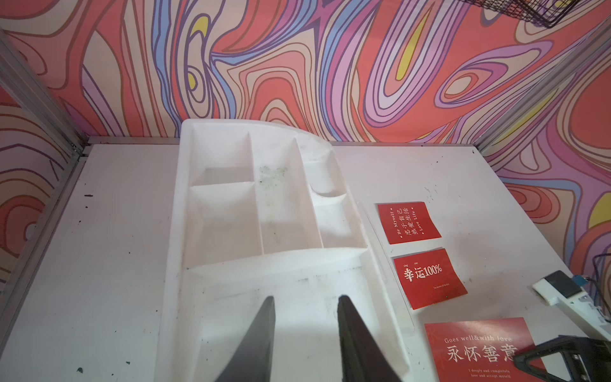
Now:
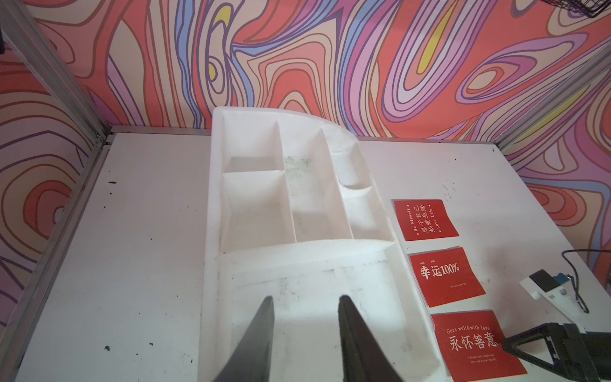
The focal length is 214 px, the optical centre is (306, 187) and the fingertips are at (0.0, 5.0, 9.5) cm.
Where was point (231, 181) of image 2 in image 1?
[199, 194]
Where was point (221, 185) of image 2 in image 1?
[187, 199]
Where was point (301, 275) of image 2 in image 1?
[274, 286]
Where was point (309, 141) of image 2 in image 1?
[283, 151]
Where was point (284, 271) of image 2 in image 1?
[257, 282]
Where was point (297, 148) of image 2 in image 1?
[272, 157]
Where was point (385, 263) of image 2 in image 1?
[359, 269]
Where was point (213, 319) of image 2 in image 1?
[172, 338]
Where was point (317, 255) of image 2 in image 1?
[290, 265]
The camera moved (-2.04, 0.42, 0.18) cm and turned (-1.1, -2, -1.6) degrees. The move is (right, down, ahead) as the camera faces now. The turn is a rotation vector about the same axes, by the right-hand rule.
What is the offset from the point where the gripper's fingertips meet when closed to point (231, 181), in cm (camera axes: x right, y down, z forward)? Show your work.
In image 1: (199, 194)
Lens distortion: small
With the camera's turn undone = (199, 194) rotated by (1.1, 2, 1.6) degrees = (208, 187)
Parallax in x = 208 - 231 = -23 px
Pixels from centre = 208 - 306 = -98 px
Depth = (focal length * move right - pixels from centre * move ahead) / parallax = (214 * (-2.04) - (-98) * 0.18) / (-23) = (-436.56 - (-17.64)) / (-23) = -418.92 / (-23) = 18.2 cm
Right of the camera = (x - centre x) * depth / focal length = (231 - 306) * 18.2 / 214 = -6.4 cm
Down from the camera = (y - centre y) * depth / focal length = (181 - 187) * 18.2 / 214 = -0.5 cm
Offset = (right, down, depth) - fingertips = (-6.4, -0.5, 18.2) - (0.0, 5.0, 9.5) = (-6.4, -5.5, 8.7) cm
Is that point where the fingertips would close? no
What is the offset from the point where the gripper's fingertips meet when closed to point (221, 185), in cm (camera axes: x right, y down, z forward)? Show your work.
In image 1: (187, 199)
Lens distortion: small
With the camera's turn undone = (187, 199) rotated by (1.1, 2, 1.6) degrees = (196, 192)
Parallax in x = 196 - 221 = -25 px
Pixels from centre = 196 - 306 = -110 px
Depth = (focal length * move right - pixels from centre * move ahead) / parallax = (214 * (-2.04) - (-110) * 0.18) / (-25) = (-436.56 - (-19.8)) / (-25) = -416.76 / (-25) = 16.7 cm
Right of the camera = (x - centre x) * depth / focal length = (221 - 306) * 16.7 / 214 = -6.6 cm
Down from the camera = (y - centre y) * depth / focal length = (185 - 187) * 16.7 / 214 = -0.2 cm
Offset = (right, down, depth) - fingertips = (-6.6, -0.2, 16.7) - (0.0, 5.0, 9.5) = (-6.6, -5.2, 7.2) cm
Is that point where the fingertips would close? no
